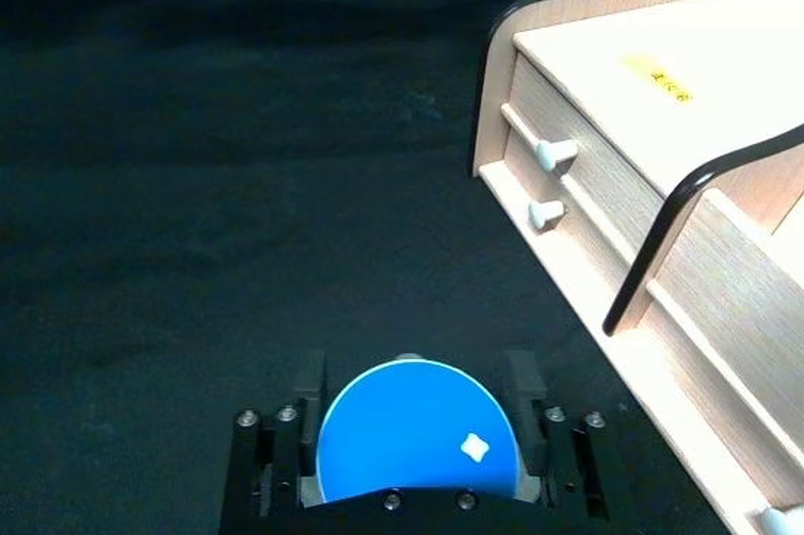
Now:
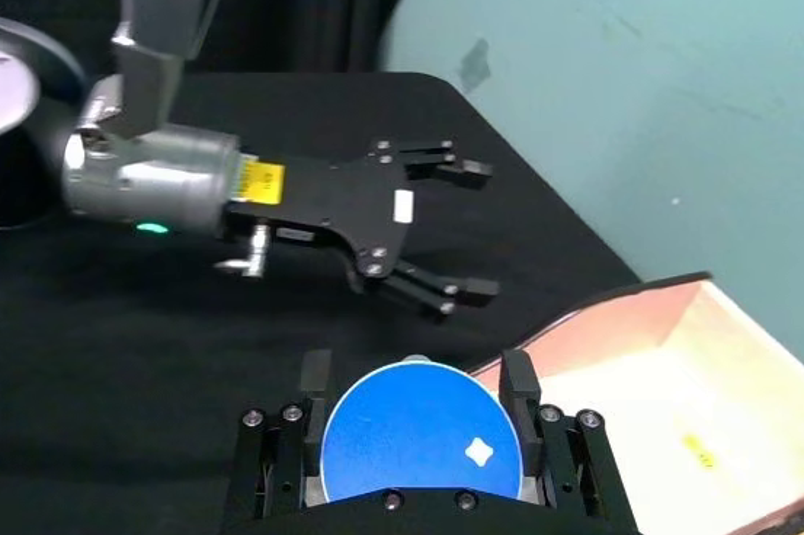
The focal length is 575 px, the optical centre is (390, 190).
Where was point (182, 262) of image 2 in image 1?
[265, 10]
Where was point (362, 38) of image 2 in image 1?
out of view
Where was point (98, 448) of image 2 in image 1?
[215, 145]
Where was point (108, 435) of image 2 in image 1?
[222, 136]
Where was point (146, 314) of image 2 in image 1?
[238, 50]
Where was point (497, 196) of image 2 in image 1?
out of view
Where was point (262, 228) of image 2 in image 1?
out of view
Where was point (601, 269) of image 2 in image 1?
out of view
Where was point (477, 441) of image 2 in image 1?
moved
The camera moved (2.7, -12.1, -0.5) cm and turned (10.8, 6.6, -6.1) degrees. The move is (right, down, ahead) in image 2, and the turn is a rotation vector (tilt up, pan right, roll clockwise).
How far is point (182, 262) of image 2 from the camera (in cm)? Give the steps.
Same point in image 1: (265, 10)
Lens distortion: small
With the camera's turn undone = (265, 10) rotated by (-10.8, -6.6, 6.1) degrees = (215, 105)
Disparity in y = 105 − 262 = -157 px
Pixels from centre = 105 − 190 = -85 px
Depth = (focal length × move down − pixels from centre × move ahead) / disparity = (575 × (-12.1) − (-85) × (-0.5)) / (-157) = (-6957.5 − 42.5) / (-157) = -7000 / (-157) = 44.6 cm
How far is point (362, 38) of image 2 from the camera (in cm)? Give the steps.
Same point in image 1: out of view, so can't triangulate
Estimated depth ≈ 92.7 cm
